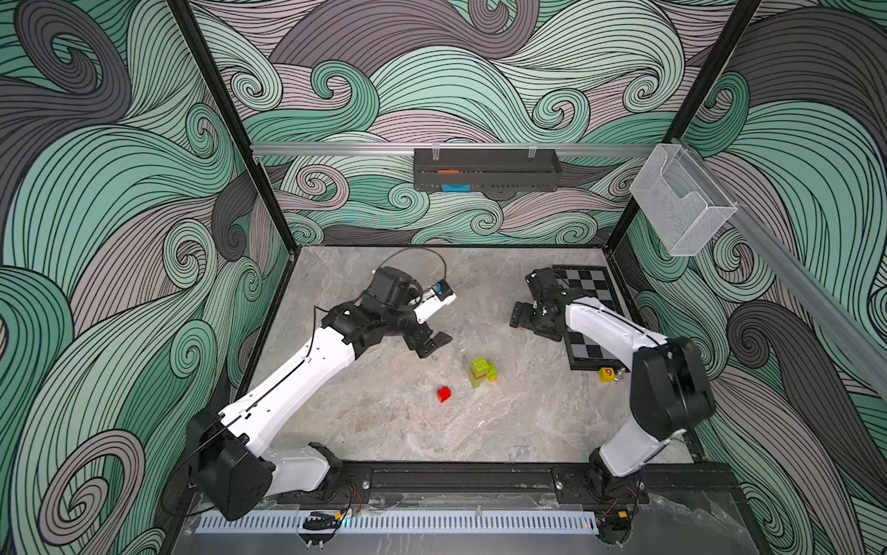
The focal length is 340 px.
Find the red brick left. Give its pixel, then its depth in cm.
(444, 394), 86.5 cm
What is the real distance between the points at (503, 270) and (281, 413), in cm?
86.8
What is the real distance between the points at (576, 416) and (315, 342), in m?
0.689
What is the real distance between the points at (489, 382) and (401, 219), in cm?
61.2
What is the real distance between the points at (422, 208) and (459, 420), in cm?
68.3
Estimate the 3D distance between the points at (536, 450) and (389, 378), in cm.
40.7
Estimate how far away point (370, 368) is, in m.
0.935
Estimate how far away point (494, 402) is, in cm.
87.4
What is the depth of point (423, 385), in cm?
90.2
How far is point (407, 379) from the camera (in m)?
0.913
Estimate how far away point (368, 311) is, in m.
0.580
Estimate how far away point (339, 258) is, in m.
1.208
